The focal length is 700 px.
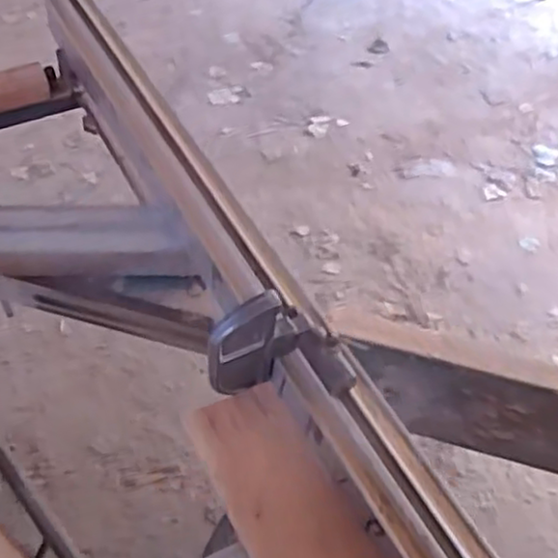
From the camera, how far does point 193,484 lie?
1494mm

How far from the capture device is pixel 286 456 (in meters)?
0.623

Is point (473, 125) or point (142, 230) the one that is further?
point (473, 125)

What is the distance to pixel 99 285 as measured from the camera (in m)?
0.830

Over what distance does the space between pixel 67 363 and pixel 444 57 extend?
172.0 centimetres

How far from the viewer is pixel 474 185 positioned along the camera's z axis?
221.1 cm

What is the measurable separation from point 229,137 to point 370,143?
1.488ft

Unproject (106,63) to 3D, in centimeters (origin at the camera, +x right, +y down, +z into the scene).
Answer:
(-24.7, -30.8, 99.4)

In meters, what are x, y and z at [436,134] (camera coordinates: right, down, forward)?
(0.498, -0.459, 2.344)

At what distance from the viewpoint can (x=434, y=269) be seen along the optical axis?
195.3 centimetres

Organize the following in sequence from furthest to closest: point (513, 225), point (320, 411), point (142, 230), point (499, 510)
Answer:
point (513, 225) > point (499, 510) > point (142, 230) > point (320, 411)

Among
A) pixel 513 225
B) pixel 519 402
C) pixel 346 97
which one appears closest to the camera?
pixel 519 402

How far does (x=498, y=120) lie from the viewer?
7.854ft

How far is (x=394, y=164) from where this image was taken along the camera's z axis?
224.9 centimetres

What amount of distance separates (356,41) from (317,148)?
0.647 m

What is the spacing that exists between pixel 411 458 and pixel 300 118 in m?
1.868

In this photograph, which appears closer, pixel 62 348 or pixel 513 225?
pixel 62 348

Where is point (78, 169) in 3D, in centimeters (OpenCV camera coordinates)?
(-61.5, -33.8, 211.4)

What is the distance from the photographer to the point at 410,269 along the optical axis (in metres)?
1.988

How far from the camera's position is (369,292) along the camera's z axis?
190.8 centimetres

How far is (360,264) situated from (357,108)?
669 millimetres

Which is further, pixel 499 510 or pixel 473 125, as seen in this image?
pixel 473 125

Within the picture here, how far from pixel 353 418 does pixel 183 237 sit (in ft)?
0.996
